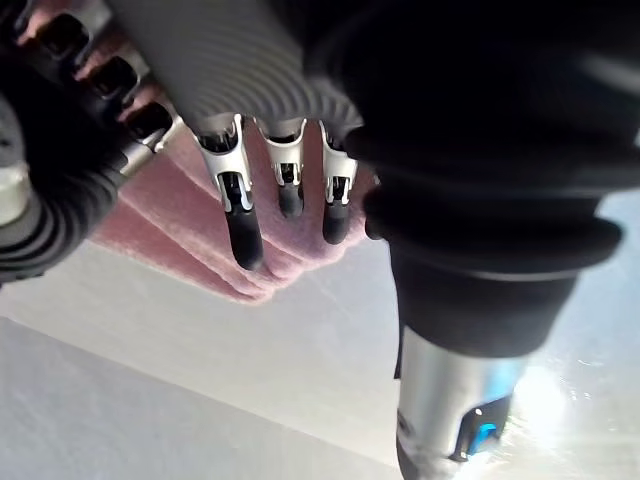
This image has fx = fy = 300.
Guess how far the spot at 90,92 is from the lens. -> Around 9.9cm.
Estimate the camera's range to the spot at 324,86. -> Around 7.5cm.
how far away is the spot at 410,259 from the camera in this shot -> Around 7.3cm.
How far back from the lens is the spot at 613,190? -> Around 6.2cm.
depth from camera for the spot at 481,283 -> Around 6.3cm.
What's the camera depth reading for the spot at 442,200? -> Around 6.1cm.
